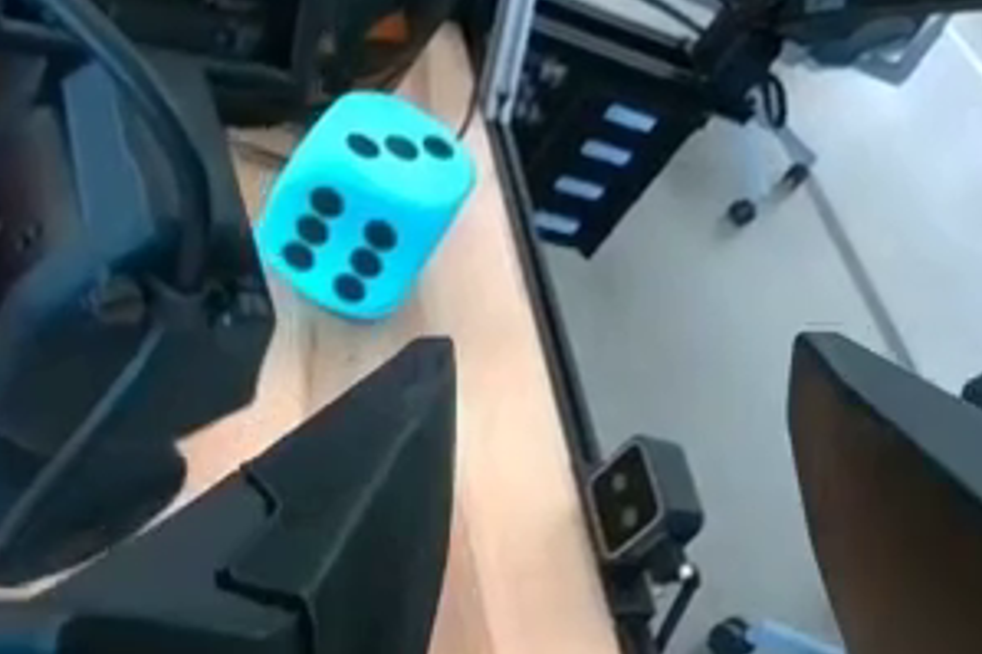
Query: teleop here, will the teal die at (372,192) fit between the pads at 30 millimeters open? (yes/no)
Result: no
